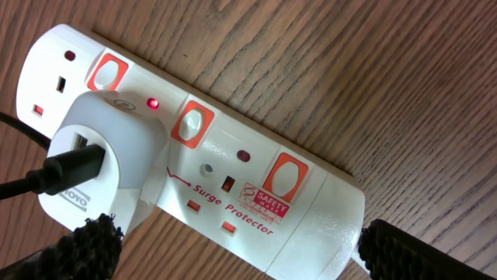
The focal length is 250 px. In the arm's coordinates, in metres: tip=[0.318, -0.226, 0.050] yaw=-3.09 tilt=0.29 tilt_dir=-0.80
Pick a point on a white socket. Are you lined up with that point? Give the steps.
White socket: pixel (233, 179)
Spot straight below the gripper: (258, 195)
Offset right in the picture ≈ -0.014 m
Offset up in the picture ≈ 0.007 m
Picture right, in the arm's axes = (cos(yaw), sin(yaw)) = (cos(-3.09), sin(-3.09)) = (-0.999, -0.052)
Picture up, in the arm's axes = (-sin(yaw), cos(yaw)) = (0.052, -0.999)
Move = offset right × picture right + offset up × picture up = -0.014 × (-0.999, -0.052) + 0.007 × (0.052, -0.999) = (0.014, -0.006) m
Goal = tip + move = (0.318, -0.226) + (0.014, -0.006) = (0.332, -0.232) m
Length of the move = √(0.014² + (-0.006)²) = 0.015 m
Lined up (within 0.02 m)? 0.015 < 0.02, so yes
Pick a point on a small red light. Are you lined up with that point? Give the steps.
Small red light: pixel (152, 103)
Spot straight below the gripper: (258, 195)
Offset right in the picture ≈ -0.057 m
Offset up in the picture ≈ 0.044 m
Picture right, in the arm's axes = (cos(yaw), sin(yaw)) = (cos(-3.09), sin(-3.09)) = (-0.999, -0.052)
Picture up, in the arm's axes = (-sin(yaw), cos(yaw)) = (0.052, -0.999)
Move = offset right × picture right + offset up × picture up = -0.057 × (-0.999, -0.052) + 0.044 × (0.052, -0.999) = (0.059, -0.041) m
Goal = tip + move = (0.318, -0.226) + (0.059, -0.041) = (0.377, -0.267) m
Length of the move = √(0.059² + (-0.041)²) = 0.072 m
Lined up (within 0.02 m)? 0.072 ≥ 0.02, so no
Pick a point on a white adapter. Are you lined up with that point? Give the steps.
White adapter: pixel (140, 144)
Spot straight below the gripper: (258, 195)
Offset right in the picture ≈ -0.047 m
Offset up in the picture ≈ 0.029 m
Picture right, in the arm's axes = (cos(yaw), sin(yaw)) = (cos(-3.09), sin(-3.09)) = (-0.999, -0.052)
Picture up, in the arm's axes = (-sin(yaw), cos(yaw)) = (0.052, -0.999)
Move = offset right × picture right + offset up × picture up = -0.047 × (-0.999, -0.052) + 0.029 × (0.052, -0.999) = (0.048, -0.027) m
Goal = tip + move = (0.318, -0.226) + (0.048, -0.027) = (0.366, -0.253) m
Length of the move = √(0.048² + (-0.027)²) = 0.055 m
Lined up (within 0.02 m)? 0.055 ≥ 0.02, so no
